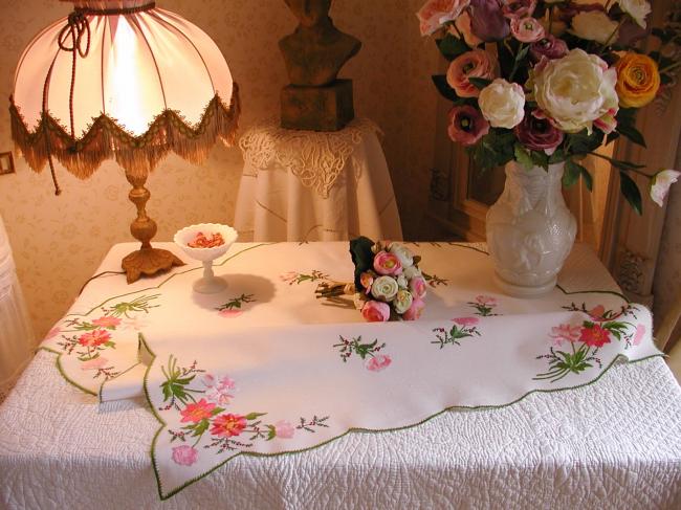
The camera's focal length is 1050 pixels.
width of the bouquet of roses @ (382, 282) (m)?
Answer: That'd be about 0.16 m.
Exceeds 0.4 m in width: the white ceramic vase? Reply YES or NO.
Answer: NO.
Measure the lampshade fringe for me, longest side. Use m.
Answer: About 0.44 m.
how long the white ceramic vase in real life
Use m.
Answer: Somewhere around 0.26 m.
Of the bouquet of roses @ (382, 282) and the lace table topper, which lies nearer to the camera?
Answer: the bouquet of roses
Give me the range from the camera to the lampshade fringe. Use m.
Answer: The lampshade fringe sits about 2.08 m away.
